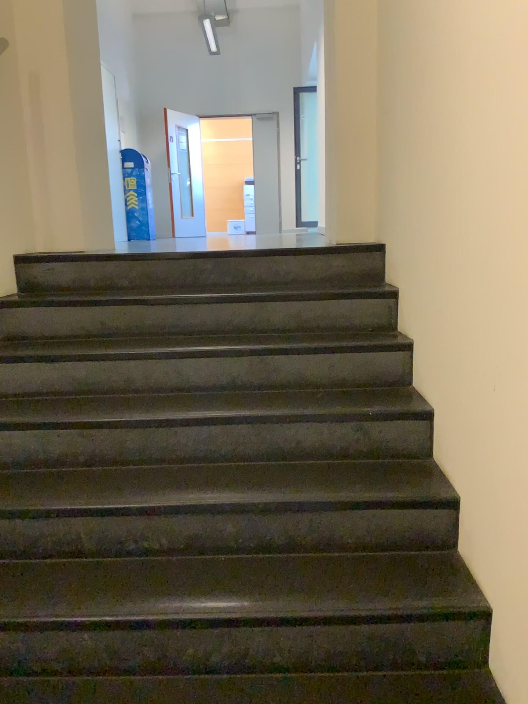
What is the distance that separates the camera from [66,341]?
7.78ft

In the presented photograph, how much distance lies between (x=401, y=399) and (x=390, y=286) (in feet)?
2.13

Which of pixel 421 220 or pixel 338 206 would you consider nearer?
pixel 421 220

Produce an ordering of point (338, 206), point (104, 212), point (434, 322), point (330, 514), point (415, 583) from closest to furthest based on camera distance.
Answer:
point (415, 583) → point (330, 514) → point (434, 322) → point (338, 206) → point (104, 212)

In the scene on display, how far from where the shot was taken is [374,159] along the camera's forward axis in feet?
9.22

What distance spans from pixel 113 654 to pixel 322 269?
1709 millimetres

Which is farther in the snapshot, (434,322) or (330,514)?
(434,322)

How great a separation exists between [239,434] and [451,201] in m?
0.96

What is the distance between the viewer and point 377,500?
1.67 metres

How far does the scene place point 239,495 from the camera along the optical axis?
1718 millimetres

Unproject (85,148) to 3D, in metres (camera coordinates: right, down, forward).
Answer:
(-0.91, -1.00, 3.00)

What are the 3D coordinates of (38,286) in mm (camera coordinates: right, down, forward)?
(-999, -259, 2617)

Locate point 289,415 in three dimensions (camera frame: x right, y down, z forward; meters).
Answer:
(0.09, 0.23, 1.94)

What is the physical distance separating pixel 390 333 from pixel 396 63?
40.7 inches

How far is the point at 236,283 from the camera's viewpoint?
256 cm

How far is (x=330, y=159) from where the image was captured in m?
2.88

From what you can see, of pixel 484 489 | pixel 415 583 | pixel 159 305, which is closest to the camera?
pixel 484 489

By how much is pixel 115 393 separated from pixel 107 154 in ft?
5.67

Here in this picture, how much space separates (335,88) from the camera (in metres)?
2.77

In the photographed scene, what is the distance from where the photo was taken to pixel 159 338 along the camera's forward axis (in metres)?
2.36

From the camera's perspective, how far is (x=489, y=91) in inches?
51.2

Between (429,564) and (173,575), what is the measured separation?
2.30 ft

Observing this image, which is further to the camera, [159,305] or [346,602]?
[159,305]
